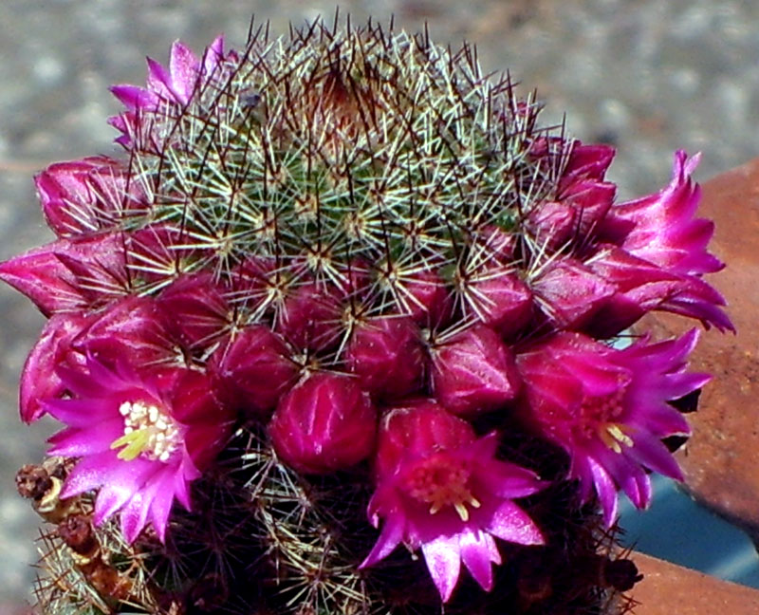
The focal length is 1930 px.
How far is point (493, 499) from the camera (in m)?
0.22
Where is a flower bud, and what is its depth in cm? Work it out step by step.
Pixel: (323, 424)
Edge pixels: (274, 448), (371, 402)
Span in the image = sqrt((371 - 274)^2 + (448 - 402)^2) = 107 px
Actual span ≈ 1.2 cm
Depth = focal length * actual span / span in the image = 1930 * 1.2 / 107 = 21.6 cm
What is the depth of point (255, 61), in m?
0.26
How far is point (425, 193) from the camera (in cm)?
23.2
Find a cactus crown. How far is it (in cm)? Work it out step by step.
Pixel: (342, 174)
Edge pixels: (140, 185), (562, 162)
Span in the image = sqrt((562 - 140)^2 + (185 - 162)^2) = 423 px
Actual span ≈ 5.1 cm
Depth = focal length * actual span / span in the image = 1930 * 5.1 / 423 = 23.3 cm
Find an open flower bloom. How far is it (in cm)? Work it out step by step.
Pixel: (610, 409)
Edge pixels: (547, 341), (676, 479)
Span in the image = sqrt((676 - 547)^2 + (479 - 341)^2) = 189 px
Actual span ≈ 2.2 cm
Depth = focal length * actual span / span in the image = 1930 * 2.2 / 189 = 22.5 cm
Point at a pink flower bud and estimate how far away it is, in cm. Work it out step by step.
Pixel: (85, 195)
Edge pixels: (40, 201), (137, 188)
Span in the image = sqrt((137 - 40)^2 + (201 - 188)^2) = 98 px
Actual span ≈ 1.3 cm
Depth = focal length * actual span / span in the image = 1930 * 1.3 / 98 = 25.6 cm
